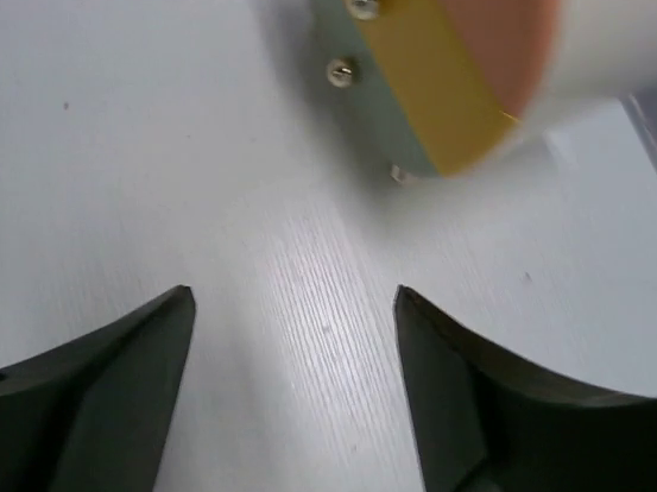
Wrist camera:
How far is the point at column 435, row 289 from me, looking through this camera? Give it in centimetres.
Around 38.6cm.

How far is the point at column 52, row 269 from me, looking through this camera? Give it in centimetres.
Around 34.4cm.

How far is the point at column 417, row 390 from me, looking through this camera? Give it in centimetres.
Around 12.0cm.

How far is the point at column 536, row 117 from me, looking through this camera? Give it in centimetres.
Around 24.5cm.

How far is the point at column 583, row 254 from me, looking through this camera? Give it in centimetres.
Around 41.4cm.

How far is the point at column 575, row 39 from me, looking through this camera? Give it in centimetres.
Around 21.8cm.

